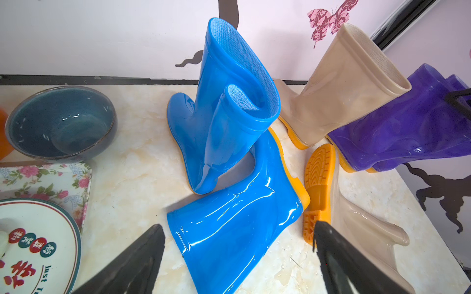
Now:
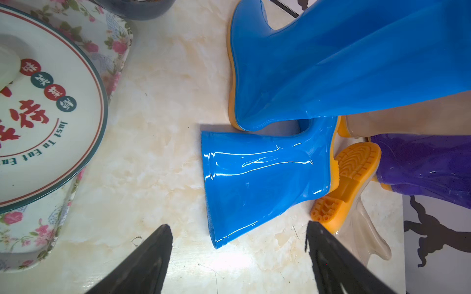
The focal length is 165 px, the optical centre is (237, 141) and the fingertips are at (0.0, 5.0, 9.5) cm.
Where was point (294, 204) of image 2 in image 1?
[276, 236]
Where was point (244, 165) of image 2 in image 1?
[213, 224]
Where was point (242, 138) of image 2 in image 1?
[202, 202]
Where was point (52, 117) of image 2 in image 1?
[38, 267]
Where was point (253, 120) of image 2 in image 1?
[204, 183]
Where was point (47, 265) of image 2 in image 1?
out of view
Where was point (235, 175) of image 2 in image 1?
[209, 238]
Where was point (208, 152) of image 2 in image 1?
[177, 230]
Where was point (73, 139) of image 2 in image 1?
[57, 277]
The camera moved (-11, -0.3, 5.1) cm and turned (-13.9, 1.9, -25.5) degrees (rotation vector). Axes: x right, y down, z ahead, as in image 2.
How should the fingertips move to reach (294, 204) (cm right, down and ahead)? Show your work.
In image 1: (276, 236)
Lens distortion: small
With the camera's turn undone = (276, 236) rotated by (13.9, -1.9, 25.5) degrees = (235, 195)
Disparity in x = 235 - 294 = -59 px
Pixels from centre = 235 - 237 = -2 px
Depth = (focal length × move right - pixels from centre × move ahead) / disparity = (165 × (-11) - (-2) × 5.1) / (-59) = (-1815 - (-10.2)) / (-59) = -1804.8 / (-59) = 30.6 cm
Right of the camera ≈ 10.7 cm
Down from the camera ≈ 11.1 cm
Offset = (right, down, depth) - fingertips = (10.7, 11.1, 30.6) - (0.0, 5.0, 9.5) = (10.7, 6.1, 21.1) cm
Between the fingers? no
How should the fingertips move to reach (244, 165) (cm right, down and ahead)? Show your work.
In image 1: (213, 224)
Lens distortion: small
With the camera's turn undone = (213, 224) rotated by (13.9, -1.9, 25.5) degrees = (187, 162)
Disparity in x = 187 - 244 = -57 px
Pixels from centre = 187 - 237 = -50 px
Depth = (focal length × move right - pixels from centre × move ahead) / disparity = (165 × (-11) - (-50) × 5.1) / (-57) = (-1815 - (-255)) / (-57) = -1560 / (-57) = 27.4 cm
Right of the camera ≈ 1.2 cm
Down from the camera ≈ 3.8 cm
Offset = (right, down, depth) - fingertips = (1.2, 3.8, 27.4) - (0.0, 5.0, 9.5) = (1.2, -1.2, 17.9) cm
Between the fingers? no
